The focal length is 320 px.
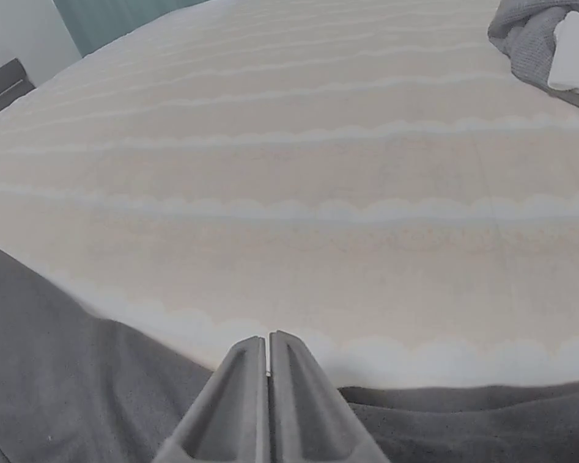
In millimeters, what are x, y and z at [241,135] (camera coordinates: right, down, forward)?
(-40, -78, 251)

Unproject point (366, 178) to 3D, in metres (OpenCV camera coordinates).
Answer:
(0.047, -0.031, 0.187)

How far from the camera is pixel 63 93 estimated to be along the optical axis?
0.55 m

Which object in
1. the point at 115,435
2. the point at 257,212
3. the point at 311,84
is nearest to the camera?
the point at 115,435

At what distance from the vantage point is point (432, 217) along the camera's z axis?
0.16 metres

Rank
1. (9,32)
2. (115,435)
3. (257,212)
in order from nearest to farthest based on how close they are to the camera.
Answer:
(115,435)
(257,212)
(9,32)

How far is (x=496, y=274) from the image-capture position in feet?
0.43

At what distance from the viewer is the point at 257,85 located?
31.4 centimetres

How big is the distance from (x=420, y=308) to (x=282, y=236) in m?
0.08

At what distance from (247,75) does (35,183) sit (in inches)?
11.24

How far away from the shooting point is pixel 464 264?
0.451ft

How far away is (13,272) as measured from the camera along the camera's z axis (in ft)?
0.60

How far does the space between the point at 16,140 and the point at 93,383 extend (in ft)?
1.77

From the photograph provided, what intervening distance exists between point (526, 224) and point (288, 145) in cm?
16.0

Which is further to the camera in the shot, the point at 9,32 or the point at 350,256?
the point at 9,32

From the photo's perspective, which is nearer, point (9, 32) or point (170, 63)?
point (170, 63)

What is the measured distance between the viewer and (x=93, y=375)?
0.12 meters

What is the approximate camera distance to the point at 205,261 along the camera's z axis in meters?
0.17

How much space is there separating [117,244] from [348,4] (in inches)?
22.43

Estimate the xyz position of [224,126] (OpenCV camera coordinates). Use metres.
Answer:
(-0.058, -0.094, 0.270)

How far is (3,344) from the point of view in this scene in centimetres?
14.4

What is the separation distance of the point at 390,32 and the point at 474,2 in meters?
0.20

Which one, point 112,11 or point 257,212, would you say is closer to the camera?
point 257,212
